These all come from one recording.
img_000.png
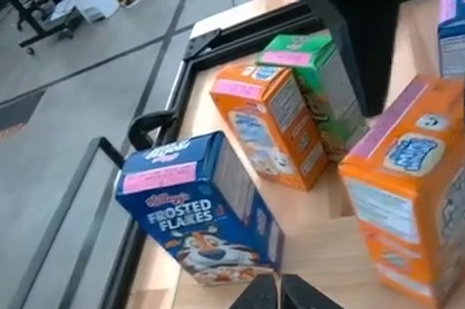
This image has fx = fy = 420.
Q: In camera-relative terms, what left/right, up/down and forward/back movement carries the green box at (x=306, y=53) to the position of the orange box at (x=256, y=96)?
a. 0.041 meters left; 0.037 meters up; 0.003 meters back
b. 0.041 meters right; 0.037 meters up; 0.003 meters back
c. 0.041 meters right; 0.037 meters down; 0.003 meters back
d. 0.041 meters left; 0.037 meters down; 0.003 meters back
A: d
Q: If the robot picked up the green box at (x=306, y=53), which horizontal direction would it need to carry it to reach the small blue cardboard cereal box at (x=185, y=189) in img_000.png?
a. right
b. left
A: b
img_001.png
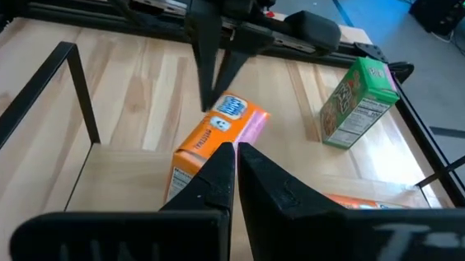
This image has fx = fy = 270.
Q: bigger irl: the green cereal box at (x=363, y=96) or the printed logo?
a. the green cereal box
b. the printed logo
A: a
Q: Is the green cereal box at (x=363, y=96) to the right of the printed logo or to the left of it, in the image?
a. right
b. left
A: a
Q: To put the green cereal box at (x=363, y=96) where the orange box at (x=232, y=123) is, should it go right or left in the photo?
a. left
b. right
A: a
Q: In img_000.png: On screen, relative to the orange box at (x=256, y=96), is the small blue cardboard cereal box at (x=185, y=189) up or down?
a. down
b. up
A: a
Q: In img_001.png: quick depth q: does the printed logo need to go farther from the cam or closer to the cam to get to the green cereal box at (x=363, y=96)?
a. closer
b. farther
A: b
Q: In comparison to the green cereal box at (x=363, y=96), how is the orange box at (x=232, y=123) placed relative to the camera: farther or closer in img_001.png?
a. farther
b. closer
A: b
